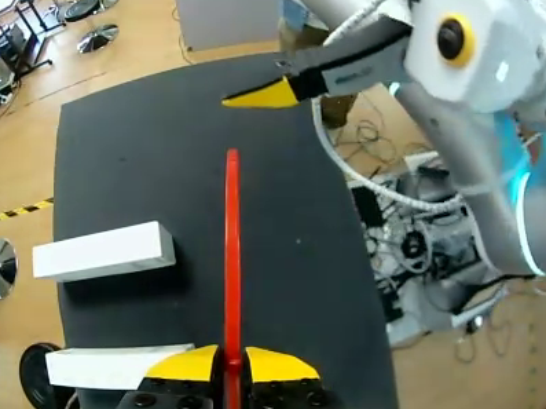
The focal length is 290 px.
(1) Locate a black table with one point. If it isn't there, say "can't see it".
Solution: column 135, row 159
